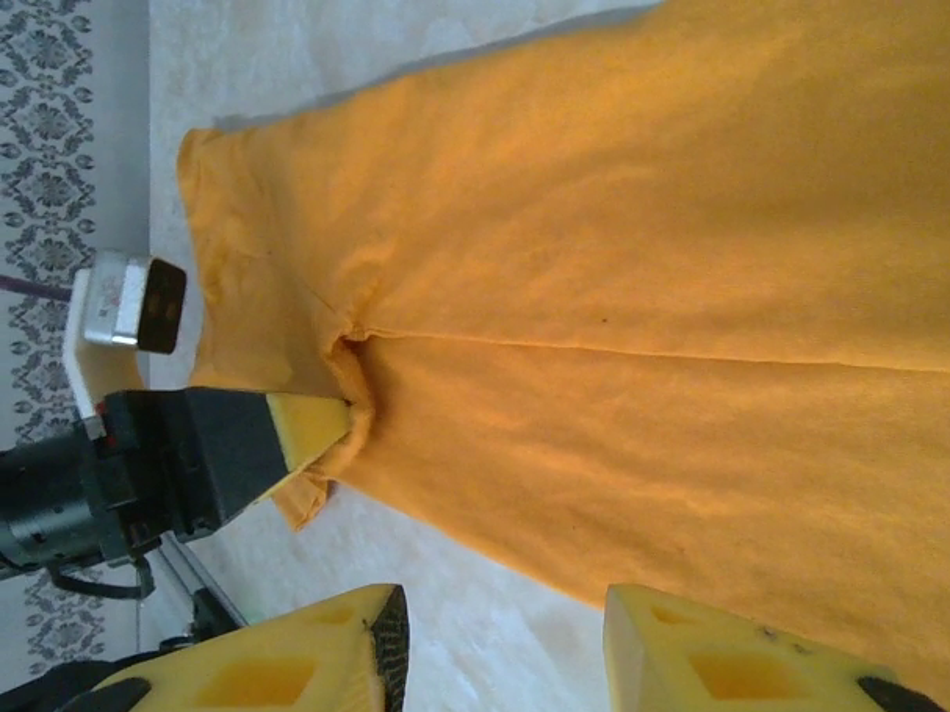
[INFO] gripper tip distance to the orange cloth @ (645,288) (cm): 13
